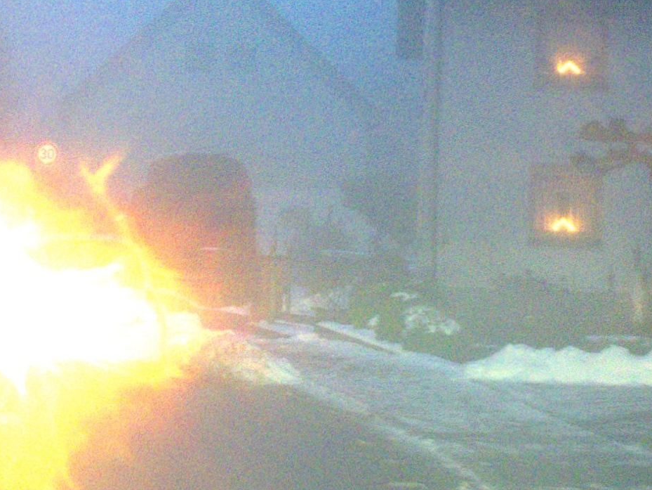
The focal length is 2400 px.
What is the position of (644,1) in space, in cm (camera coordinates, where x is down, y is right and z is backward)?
(-421, 553, -4217)

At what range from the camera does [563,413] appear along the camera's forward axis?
19441 millimetres

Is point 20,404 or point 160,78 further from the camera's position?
point 160,78

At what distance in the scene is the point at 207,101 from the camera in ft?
241

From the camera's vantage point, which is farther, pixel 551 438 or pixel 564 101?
pixel 564 101

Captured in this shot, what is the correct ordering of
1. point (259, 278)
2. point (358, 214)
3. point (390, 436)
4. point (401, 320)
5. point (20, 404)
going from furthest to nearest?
point (358, 214) > point (259, 278) > point (401, 320) > point (20, 404) > point (390, 436)

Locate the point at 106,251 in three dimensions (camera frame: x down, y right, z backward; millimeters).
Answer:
(53, -1910, -20891)

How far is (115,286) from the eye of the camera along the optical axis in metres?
20.9

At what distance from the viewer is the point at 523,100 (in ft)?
138

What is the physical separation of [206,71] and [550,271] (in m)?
32.8

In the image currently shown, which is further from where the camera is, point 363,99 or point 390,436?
point 363,99

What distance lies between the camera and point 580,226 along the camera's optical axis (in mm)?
42301

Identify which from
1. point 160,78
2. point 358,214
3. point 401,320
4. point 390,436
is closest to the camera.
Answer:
point 390,436

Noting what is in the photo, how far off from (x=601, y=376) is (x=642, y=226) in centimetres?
1960

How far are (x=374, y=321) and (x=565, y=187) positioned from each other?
485 inches

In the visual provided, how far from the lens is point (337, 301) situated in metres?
35.4

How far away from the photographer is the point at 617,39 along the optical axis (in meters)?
42.6

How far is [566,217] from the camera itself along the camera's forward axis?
42.4m

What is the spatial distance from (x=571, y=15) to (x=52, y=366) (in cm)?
2305

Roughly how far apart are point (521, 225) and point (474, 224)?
2.64 feet

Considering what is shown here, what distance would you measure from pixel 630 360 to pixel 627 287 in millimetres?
19295

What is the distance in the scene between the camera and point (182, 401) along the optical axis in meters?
20.8

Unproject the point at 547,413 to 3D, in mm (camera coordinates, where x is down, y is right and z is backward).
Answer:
(1343, 1776, -19410)
